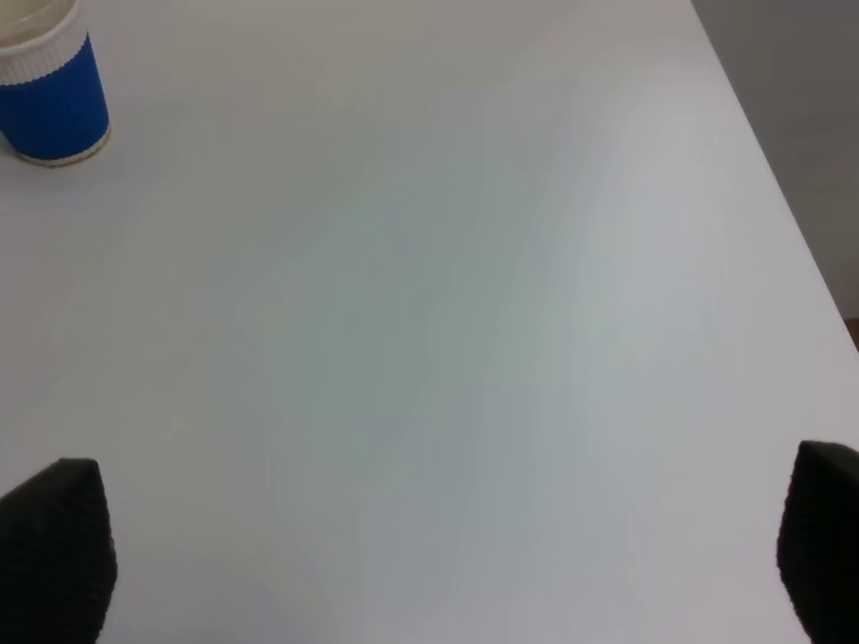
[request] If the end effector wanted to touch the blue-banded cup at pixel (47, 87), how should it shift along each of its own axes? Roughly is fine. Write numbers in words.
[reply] Twenty centimetres left; three centimetres up; thirty-three centimetres forward
